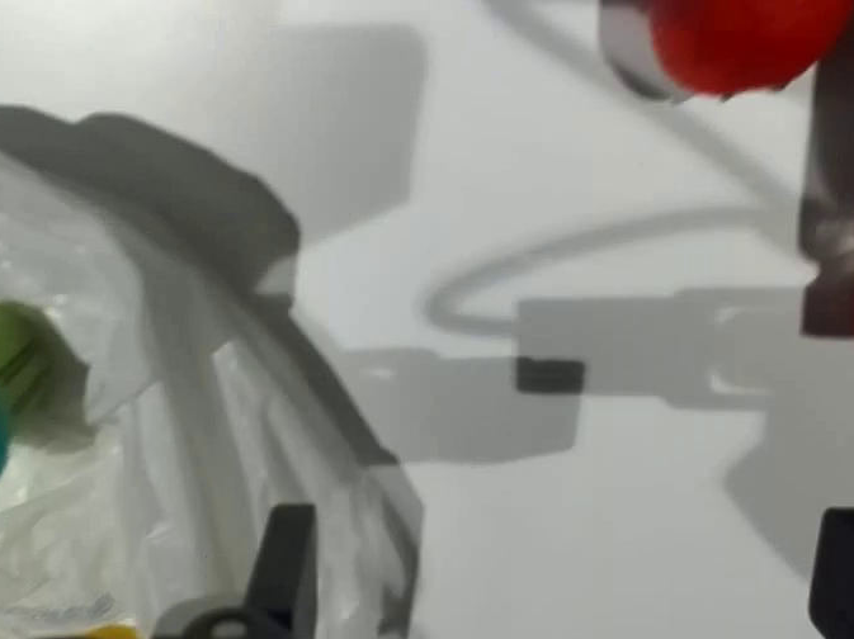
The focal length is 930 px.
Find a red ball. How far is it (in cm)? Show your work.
Position in the image: (748, 4)
Edges: (650, 22), (848, 22)
Size in pixels = 848 − 650 = 198 px
Physical size ≈ 4.2 cm
Depth = focal length × physical size ÷ size in pixels = 930 × 4.2 ÷ 198 = 19.7 cm
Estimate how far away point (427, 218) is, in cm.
26.8
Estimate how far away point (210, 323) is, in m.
0.26
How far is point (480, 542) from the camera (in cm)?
31.3
